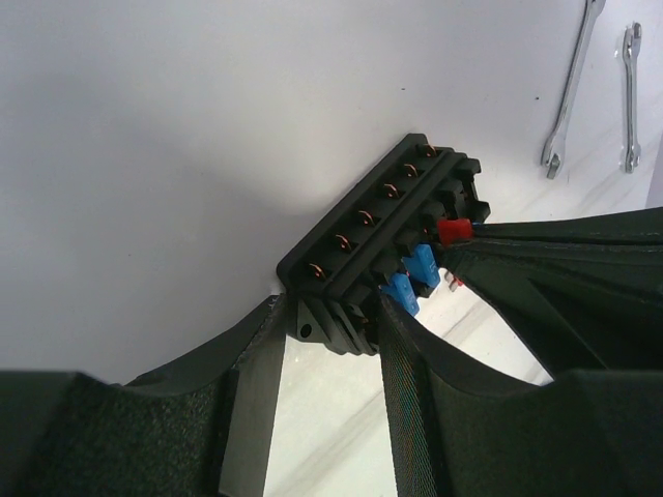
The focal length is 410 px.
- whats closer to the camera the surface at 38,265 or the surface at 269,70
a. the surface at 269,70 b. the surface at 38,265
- b
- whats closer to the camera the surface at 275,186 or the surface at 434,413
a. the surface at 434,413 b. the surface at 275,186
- a
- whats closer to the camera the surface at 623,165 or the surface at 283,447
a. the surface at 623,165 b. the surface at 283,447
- b
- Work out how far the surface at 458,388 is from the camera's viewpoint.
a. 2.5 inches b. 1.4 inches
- a
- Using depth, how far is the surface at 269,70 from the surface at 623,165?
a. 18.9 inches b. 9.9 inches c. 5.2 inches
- a
